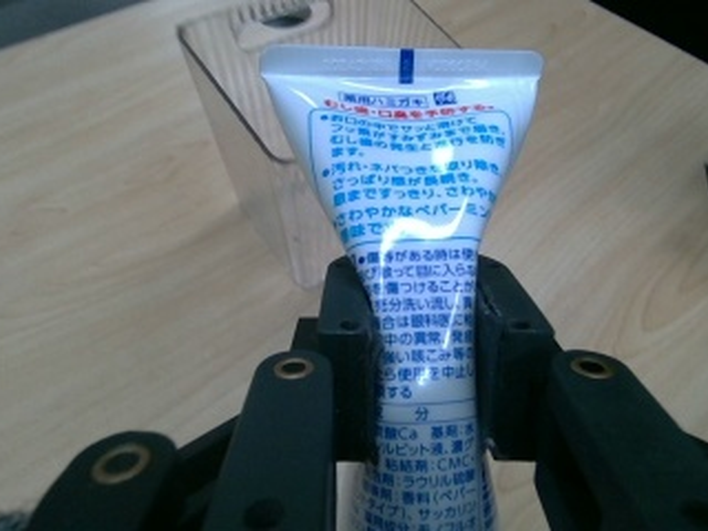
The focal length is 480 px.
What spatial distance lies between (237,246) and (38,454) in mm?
141

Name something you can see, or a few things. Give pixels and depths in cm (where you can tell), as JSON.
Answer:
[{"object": "clear plastic box", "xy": [248, 122]}, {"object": "white tube", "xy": [403, 189], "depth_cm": 9.3}, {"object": "wooden table", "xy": [36, 222], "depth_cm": 29.5}]

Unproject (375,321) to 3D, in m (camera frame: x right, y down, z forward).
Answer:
(0.004, 0.010, 0.087)

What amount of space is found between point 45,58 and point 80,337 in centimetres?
25.6

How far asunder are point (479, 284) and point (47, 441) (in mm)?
229

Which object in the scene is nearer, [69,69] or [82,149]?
[82,149]

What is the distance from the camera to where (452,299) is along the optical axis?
0.089 meters

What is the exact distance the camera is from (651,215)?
31.0 centimetres

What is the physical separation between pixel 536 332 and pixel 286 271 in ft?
0.695

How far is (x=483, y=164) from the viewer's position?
0.307 feet

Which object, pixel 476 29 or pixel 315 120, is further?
pixel 476 29

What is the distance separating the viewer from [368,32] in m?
0.261

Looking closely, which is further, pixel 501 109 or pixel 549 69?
pixel 549 69

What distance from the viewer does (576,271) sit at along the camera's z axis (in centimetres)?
28.4

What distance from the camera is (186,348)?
25.3 centimetres

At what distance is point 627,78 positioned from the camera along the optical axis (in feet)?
1.272

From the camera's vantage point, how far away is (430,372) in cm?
8.6

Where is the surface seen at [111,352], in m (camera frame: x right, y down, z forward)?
(-0.126, 0.045, 0.251)
